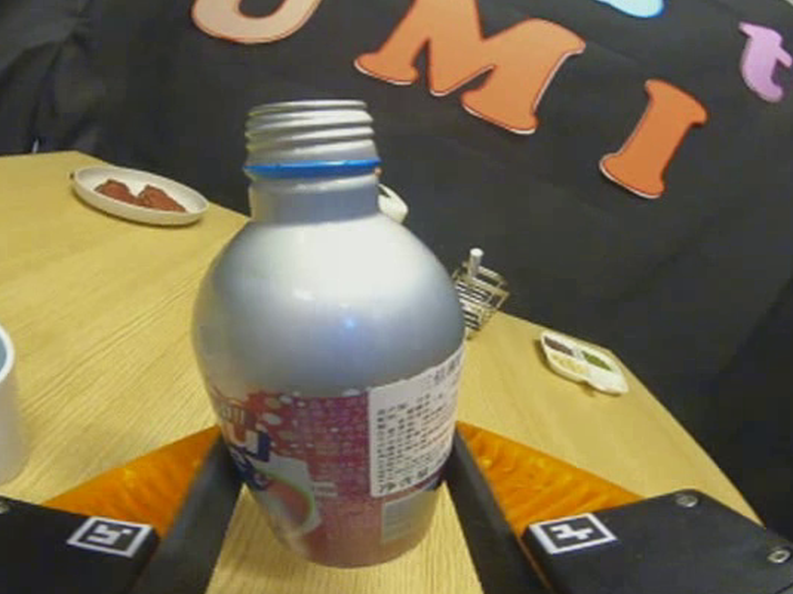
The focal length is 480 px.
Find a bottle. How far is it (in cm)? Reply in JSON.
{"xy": [331, 347], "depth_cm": 9.5}
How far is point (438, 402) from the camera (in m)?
0.11
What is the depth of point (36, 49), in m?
0.82
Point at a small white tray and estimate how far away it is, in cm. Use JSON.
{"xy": [584, 362], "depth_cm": 71.1}
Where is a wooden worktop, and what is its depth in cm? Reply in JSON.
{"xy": [34, 258], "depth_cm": 42.2}
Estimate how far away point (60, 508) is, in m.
0.08
